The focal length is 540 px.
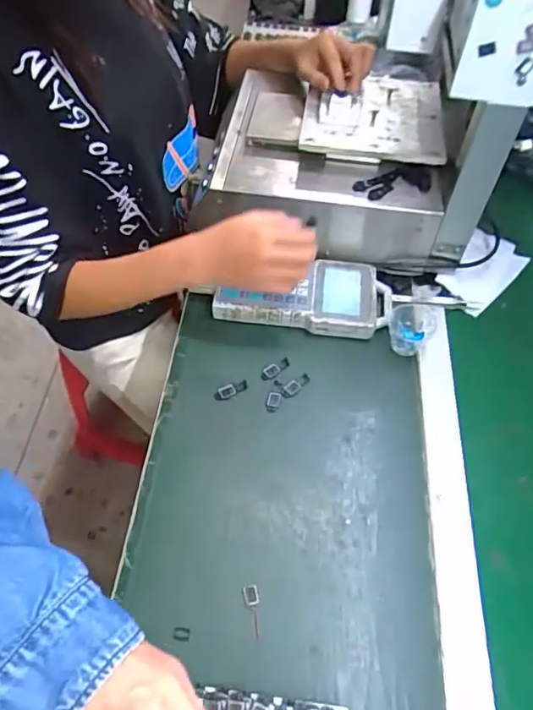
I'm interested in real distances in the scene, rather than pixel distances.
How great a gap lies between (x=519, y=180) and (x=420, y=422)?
1.629 feet

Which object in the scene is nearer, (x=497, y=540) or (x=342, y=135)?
(x=497, y=540)

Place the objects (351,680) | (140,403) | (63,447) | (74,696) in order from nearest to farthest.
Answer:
(74,696)
(351,680)
(140,403)
(63,447)

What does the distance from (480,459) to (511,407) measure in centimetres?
8.3

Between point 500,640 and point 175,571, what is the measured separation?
0.307 m

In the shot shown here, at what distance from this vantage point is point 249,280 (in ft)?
1.965

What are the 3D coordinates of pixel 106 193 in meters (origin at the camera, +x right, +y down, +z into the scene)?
(-0.216, -0.217, 0.726)

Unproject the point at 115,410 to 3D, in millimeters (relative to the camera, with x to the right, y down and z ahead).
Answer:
(-339, 124, 1208)

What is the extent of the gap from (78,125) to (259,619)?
58.5 cm

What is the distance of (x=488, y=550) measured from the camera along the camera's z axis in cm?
53.7

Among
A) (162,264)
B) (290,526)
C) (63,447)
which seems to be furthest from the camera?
(63,447)

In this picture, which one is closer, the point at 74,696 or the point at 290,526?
the point at 74,696

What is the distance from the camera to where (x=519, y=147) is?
0.858 metres

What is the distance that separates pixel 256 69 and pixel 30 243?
0.456 m

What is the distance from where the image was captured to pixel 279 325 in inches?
26.73

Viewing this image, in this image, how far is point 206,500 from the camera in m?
0.554

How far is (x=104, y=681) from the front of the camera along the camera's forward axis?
30.9 centimetres

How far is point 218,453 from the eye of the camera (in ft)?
1.913

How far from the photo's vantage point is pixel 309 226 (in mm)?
603

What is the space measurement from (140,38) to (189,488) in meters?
0.561

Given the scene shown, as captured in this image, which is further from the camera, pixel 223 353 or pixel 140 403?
pixel 140 403

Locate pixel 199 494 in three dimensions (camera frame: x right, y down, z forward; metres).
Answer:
(-0.070, 0.145, 0.557)

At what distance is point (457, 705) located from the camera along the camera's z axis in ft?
1.485
